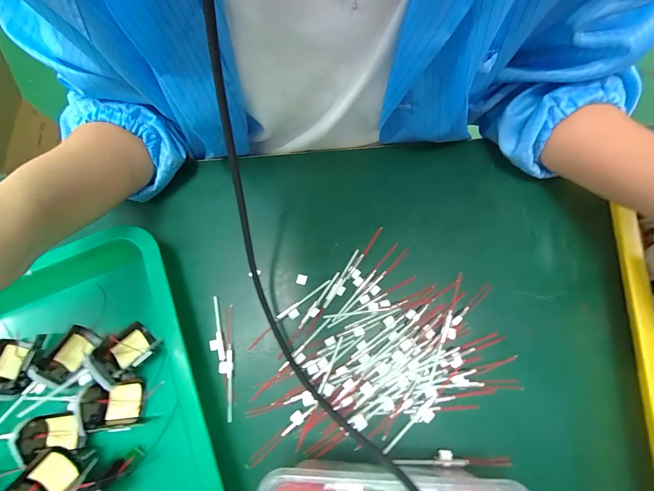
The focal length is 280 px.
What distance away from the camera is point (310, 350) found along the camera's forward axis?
24.1cm

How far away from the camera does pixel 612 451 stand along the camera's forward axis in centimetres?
21.5

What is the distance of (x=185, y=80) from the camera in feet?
0.647

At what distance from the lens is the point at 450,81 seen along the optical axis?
201 mm

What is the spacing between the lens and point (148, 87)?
0.703 ft

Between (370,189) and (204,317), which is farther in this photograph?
(370,189)

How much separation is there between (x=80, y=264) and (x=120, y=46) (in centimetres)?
18.4

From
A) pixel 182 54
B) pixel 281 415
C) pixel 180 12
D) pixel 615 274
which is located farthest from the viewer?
pixel 615 274

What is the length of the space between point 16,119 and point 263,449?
102.3 centimetres

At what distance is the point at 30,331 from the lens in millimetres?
256

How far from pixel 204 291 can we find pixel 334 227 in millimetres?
135

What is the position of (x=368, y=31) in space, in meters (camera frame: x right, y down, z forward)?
(0.027, -0.139, 0.183)

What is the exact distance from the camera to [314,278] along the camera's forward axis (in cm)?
25.9

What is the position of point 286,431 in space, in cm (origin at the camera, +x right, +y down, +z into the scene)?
(-3.2, 14.8, 22.4)

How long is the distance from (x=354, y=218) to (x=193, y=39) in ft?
0.595

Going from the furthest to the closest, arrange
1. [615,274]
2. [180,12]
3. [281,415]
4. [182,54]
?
[615,274] → [281,415] → [182,54] → [180,12]

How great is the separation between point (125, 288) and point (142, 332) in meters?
0.045

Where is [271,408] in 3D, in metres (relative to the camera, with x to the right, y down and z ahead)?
(-0.045, 0.132, 0.229)

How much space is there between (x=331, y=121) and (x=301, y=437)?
10.34 inches

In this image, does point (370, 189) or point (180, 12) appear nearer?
point (180, 12)

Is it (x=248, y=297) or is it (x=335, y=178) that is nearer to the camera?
(x=248, y=297)

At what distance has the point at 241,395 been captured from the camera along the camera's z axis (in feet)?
0.768

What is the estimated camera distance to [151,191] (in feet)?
0.888
